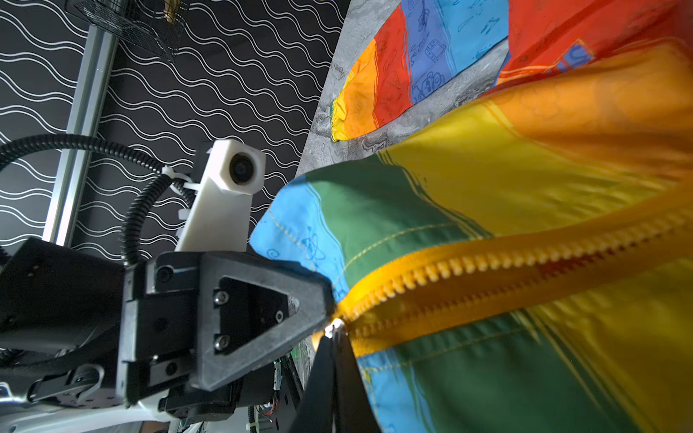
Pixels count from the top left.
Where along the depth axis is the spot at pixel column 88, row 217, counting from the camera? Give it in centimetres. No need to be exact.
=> ~47 cm
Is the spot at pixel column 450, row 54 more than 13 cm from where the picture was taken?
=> yes
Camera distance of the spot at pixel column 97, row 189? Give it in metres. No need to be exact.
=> ~0.47 m
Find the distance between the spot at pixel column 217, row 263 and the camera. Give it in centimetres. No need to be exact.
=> ~12 cm
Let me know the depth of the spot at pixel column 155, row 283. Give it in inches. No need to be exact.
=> ~4 in
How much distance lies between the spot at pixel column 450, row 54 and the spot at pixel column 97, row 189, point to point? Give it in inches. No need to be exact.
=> ~25 in
